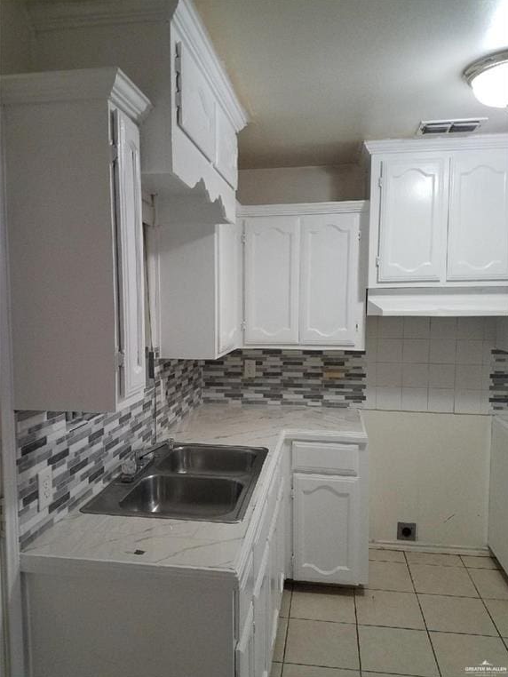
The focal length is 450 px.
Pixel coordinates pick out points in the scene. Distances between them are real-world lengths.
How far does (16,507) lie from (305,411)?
6.09 feet

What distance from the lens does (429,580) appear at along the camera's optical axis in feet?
8.38

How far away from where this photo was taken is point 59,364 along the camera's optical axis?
47.2 inches

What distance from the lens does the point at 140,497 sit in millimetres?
1771

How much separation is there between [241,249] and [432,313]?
3.64ft

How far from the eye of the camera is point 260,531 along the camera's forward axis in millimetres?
1539

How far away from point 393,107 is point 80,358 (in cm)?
174

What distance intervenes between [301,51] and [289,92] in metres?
0.31

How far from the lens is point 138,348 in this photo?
1.32 metres

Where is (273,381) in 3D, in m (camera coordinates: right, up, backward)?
(0.13, -0.28, -2.98)

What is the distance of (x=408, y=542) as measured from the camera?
2.87 meters

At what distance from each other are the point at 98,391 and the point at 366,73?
151 centimetres

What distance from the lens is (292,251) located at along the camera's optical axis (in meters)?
2.61

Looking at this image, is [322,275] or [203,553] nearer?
[203,553]

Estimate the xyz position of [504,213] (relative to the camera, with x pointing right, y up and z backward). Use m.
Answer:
(1.31, 0.65, -2.36)

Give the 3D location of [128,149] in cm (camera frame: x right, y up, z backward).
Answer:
(-34, 51, -121)

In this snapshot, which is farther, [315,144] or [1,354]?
[315,144]

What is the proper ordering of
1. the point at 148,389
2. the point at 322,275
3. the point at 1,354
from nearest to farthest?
1. the point at 1,354
2. the point at 148,389
3. the point at 322,275

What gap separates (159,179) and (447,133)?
164 cm

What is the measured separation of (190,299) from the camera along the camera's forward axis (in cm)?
203

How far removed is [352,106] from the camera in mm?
2011

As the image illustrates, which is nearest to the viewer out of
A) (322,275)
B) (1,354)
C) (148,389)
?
(1,354)
